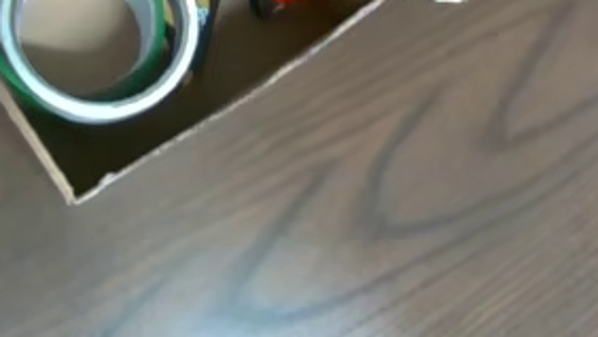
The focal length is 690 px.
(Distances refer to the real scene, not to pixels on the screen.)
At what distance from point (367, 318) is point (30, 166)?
21.0 centimetres

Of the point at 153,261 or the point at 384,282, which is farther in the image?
the point at 384,282

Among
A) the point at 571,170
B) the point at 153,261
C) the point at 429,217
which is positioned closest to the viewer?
the point at 153,261

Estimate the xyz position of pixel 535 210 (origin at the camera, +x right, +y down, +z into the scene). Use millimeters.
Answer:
(139, 25, 452)

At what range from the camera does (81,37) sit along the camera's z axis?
368 millimetres

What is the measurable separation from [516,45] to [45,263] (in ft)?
1.026

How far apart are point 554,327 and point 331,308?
0.460ft

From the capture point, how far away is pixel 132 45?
376 millimetres

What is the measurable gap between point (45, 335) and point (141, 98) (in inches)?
5.94

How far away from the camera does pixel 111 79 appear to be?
1.217ft

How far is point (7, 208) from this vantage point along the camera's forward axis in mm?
350

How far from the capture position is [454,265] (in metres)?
0.432

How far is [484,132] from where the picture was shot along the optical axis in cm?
44.5

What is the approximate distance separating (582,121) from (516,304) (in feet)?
0.398

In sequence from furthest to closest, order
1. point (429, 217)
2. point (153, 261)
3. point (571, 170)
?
point (571, 170) > point (429, 217) > point (153, 261)

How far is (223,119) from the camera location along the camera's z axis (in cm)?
39.2

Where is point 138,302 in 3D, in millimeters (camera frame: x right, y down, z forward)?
(-88, 73, 370)

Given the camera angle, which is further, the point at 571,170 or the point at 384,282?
the point at 571,170

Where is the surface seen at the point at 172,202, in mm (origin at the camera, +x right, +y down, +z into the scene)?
(-71, 19, 380)

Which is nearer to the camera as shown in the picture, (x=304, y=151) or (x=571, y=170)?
(x=304, y=151)

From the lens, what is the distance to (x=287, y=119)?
0.404 m

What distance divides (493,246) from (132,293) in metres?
0.216

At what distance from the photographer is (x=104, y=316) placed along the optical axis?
1.191 feet
